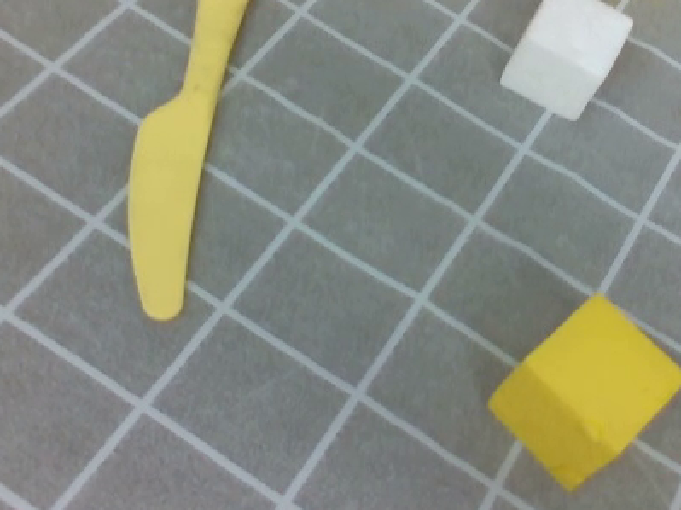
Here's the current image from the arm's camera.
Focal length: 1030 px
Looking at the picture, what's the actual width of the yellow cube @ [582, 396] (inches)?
1.3 inches, roughly.
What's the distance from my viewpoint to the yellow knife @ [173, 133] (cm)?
Close to 33.5 centimeters.
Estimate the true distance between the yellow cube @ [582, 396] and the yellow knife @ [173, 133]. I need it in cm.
My estimate is 15.3 centimeters.
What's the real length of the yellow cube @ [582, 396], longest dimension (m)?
Approximately 0.047 meters.
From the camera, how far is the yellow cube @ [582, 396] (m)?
0.280 meters from the camera.
